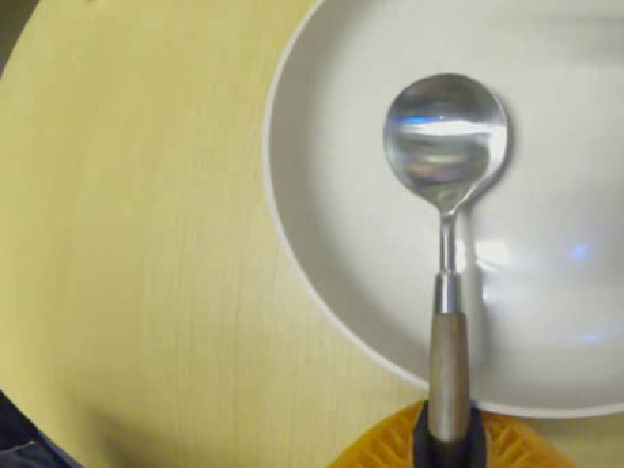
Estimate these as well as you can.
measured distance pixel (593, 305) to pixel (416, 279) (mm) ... 65
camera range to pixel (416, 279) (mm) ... 158
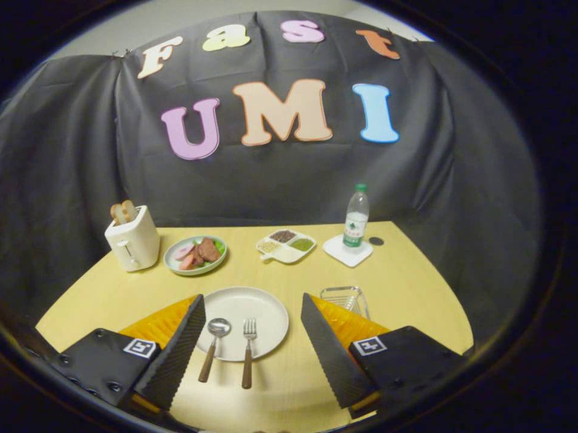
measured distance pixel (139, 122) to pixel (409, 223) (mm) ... 1359
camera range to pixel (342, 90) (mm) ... 583
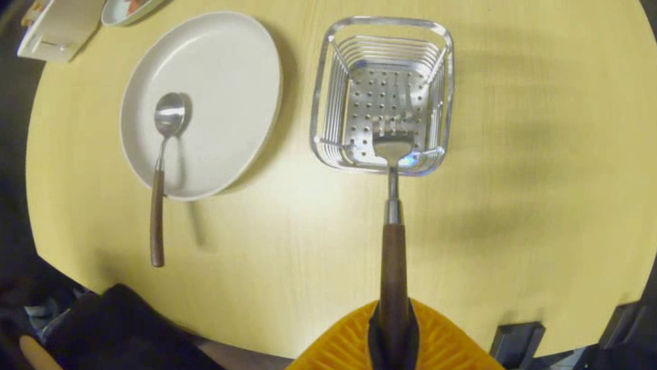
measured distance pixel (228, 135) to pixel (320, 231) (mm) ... 139
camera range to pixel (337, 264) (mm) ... 274
